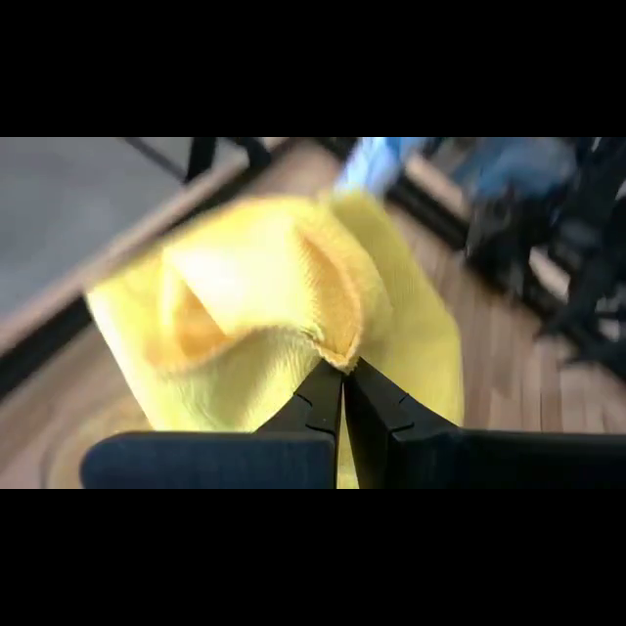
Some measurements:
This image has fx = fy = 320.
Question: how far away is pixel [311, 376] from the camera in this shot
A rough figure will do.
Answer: Estimated at 9 cm.

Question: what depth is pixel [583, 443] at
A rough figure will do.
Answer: 4 cm, roughly.

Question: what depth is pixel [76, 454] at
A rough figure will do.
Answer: About 21 cm.

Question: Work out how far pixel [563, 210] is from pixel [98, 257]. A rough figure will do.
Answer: Around 55 cm, point to point.

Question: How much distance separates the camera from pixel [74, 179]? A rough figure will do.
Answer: Depth: 123 cm.

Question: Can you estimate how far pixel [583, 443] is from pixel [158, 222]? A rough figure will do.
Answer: Approximately 34 cm.

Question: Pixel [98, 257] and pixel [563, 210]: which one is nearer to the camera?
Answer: Looks like pixel [98, 257].

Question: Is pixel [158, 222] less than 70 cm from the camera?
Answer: Yes.

